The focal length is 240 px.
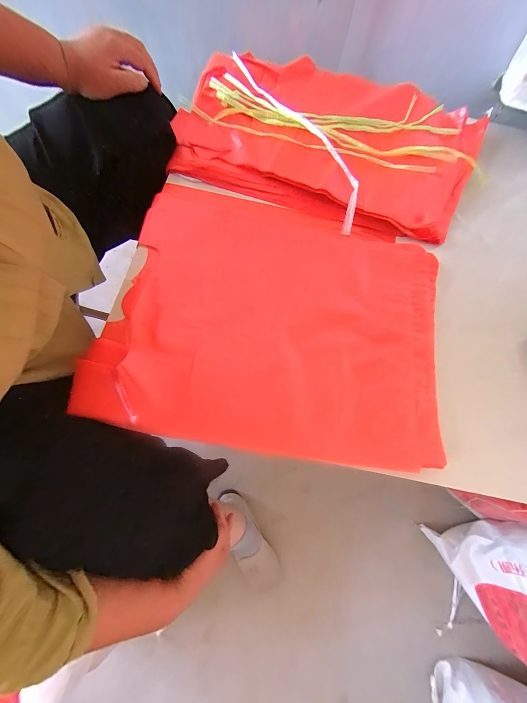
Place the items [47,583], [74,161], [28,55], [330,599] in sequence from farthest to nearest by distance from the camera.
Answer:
[330,599] → [74,161] → [28,55] → [47,583]

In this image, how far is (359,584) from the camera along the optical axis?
0.646 m

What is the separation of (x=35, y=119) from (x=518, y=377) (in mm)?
940

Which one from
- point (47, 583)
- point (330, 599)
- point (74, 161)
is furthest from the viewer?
point (330, 599)

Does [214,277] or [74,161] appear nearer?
[214,277]

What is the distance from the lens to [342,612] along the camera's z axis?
627 millimetres

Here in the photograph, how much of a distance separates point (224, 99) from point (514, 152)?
0.610 metres

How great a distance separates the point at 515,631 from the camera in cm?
50.1

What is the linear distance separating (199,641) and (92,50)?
119.0 centimetres

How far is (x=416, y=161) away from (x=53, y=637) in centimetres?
80.0

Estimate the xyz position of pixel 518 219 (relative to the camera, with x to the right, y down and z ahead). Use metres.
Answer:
(0.537, -0.277, 0.502)

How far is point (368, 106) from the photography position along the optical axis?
0.480 m

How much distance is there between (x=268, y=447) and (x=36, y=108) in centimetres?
65.7

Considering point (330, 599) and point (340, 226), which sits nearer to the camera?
point (340, 226)

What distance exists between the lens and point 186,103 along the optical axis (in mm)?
459

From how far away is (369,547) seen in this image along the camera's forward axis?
674mm

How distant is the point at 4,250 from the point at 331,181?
46.2 centimetres

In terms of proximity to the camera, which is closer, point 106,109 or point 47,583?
point 47,583

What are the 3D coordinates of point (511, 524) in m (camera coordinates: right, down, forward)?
(0.568, 0.396, 0.547)

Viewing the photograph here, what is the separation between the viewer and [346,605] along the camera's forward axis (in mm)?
633

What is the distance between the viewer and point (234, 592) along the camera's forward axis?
2.047 ft

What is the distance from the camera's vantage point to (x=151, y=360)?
0.335 m

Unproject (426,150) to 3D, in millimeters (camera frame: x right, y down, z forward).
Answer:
(284, -349, 415)
